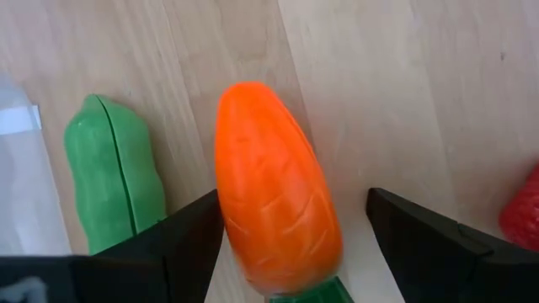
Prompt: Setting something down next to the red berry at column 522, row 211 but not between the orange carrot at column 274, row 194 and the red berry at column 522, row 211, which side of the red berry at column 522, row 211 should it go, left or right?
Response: right

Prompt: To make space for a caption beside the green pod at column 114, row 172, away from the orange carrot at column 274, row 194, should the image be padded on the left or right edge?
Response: left

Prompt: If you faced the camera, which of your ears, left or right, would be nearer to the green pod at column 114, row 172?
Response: right

